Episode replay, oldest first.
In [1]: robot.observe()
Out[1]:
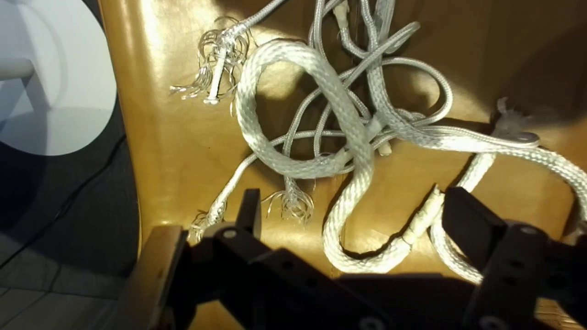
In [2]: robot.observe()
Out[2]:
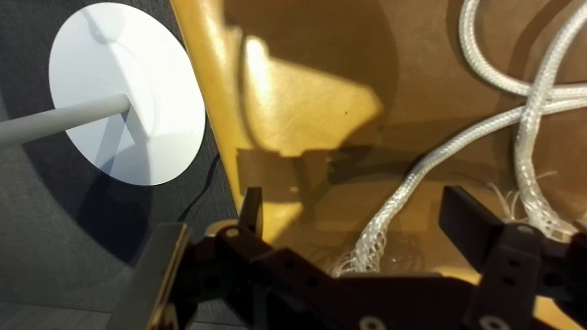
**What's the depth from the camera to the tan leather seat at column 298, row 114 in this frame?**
18.7cm

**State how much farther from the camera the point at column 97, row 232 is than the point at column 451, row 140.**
119.4cm

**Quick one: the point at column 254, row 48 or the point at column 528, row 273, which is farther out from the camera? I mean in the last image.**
The point at column 254, row 48

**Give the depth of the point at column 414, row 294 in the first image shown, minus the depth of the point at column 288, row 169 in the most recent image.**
-11.1cm

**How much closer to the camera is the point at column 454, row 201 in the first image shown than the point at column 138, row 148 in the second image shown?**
99.0cm

